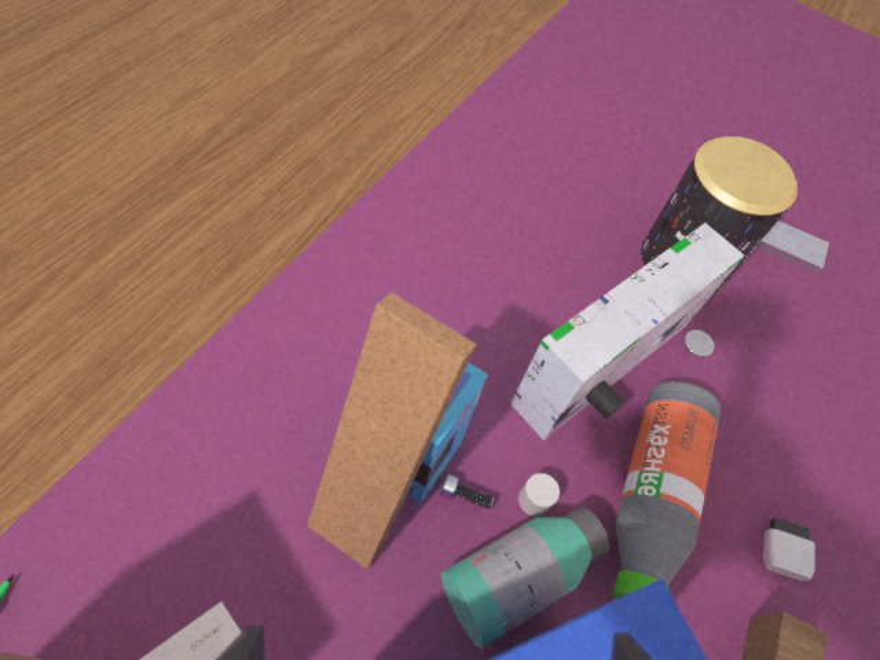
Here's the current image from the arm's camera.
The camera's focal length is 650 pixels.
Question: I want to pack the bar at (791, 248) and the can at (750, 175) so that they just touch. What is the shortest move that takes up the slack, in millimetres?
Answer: 31

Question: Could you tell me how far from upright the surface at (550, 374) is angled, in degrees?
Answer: 0

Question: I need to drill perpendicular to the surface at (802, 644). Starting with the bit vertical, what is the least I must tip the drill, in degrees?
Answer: 0

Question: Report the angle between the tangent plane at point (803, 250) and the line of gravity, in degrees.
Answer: 89

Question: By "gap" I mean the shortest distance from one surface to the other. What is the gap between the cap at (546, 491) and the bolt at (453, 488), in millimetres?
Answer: 18

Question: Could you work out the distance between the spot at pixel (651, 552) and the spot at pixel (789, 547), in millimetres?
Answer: 111

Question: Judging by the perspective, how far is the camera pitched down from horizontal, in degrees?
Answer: 58

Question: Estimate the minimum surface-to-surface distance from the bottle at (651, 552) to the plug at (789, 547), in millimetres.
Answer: 54

